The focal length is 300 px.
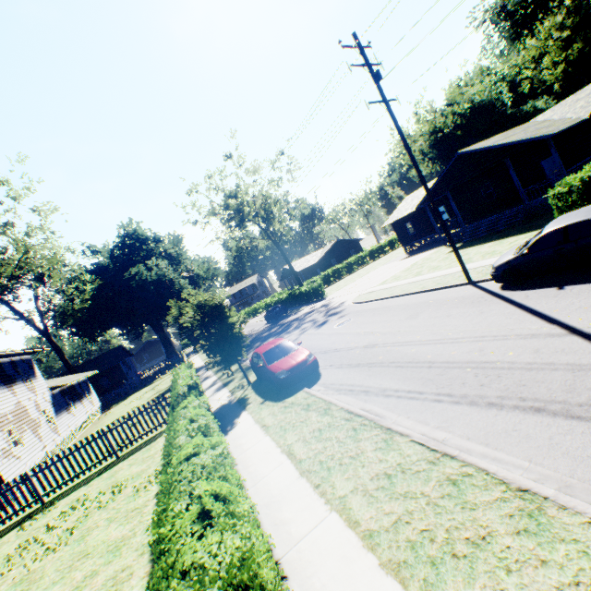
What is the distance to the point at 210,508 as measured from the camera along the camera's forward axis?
3840 mm

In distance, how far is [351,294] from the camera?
91.4ft

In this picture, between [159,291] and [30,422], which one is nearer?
[30,422]

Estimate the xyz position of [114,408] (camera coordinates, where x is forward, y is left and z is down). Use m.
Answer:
(32.47, 19.94, 12.43)

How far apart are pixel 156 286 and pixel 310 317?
35035mm

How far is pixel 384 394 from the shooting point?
25.8 feet

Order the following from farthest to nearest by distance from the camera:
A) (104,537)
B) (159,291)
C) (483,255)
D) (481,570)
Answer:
1. (159,291)
2. (483,255)
3. (104,537)
4. (481,570)

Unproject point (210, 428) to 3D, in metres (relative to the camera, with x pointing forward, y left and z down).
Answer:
(7.36, 2.13, 3.30)

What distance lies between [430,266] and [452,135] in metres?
42.9

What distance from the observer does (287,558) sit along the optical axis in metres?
4.50

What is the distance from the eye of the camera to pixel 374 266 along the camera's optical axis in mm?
42969

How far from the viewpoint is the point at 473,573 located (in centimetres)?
321

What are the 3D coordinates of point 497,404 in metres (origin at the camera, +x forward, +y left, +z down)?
(5.55, -3.79, 2.06)

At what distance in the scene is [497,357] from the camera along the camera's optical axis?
274 inches

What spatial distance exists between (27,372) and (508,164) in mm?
38695

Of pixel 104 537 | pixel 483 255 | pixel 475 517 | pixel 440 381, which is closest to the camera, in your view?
pixel 475 517

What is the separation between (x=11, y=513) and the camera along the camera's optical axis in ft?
41.3

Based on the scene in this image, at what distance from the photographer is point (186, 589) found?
2570 mm

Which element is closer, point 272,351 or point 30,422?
point 272,351

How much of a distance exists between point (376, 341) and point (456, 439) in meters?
6.91

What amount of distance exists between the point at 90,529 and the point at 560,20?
6430 centimetres

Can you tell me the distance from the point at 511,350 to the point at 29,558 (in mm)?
14655
